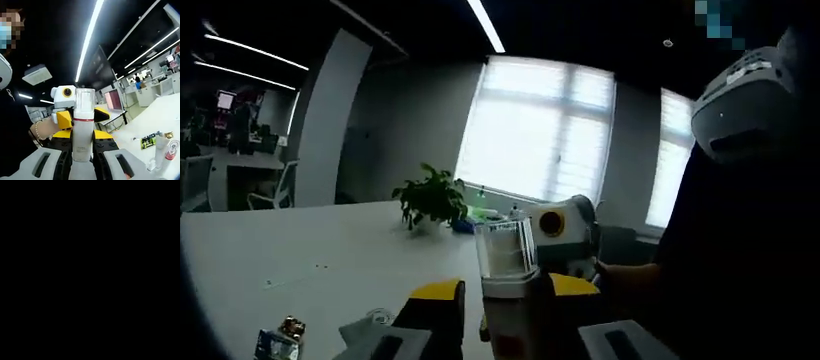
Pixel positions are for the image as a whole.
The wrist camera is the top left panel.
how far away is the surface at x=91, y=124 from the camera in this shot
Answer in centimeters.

9.5 cm

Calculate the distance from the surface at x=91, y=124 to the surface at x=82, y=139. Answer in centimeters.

2.5 cm

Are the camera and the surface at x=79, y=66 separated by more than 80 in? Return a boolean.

true

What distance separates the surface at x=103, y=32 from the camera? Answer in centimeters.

209.6 cm

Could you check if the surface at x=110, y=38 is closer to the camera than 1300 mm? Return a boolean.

false

